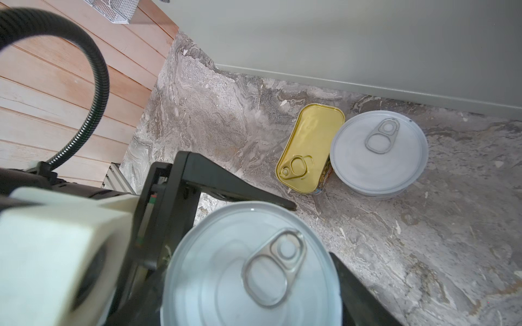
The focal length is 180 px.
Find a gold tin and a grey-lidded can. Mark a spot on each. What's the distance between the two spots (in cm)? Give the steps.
Gold tin: pixel (303, 169), depth: about 21.6 cm
Grey-lidded can: pixel (251, 270), depth: about 8.1 cm
Difference in the image plane: about 7.3 cm
Depth difference = 21.6 - 8.1 = 13.5 cm
Distance = sqrt(difference in the image plane^2 + depth difference^2) = sqrt(7.3^2 + 13.5^2) = 15.3 cm
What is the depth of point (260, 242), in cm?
8.3
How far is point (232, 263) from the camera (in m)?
0.082
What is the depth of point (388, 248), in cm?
19.5
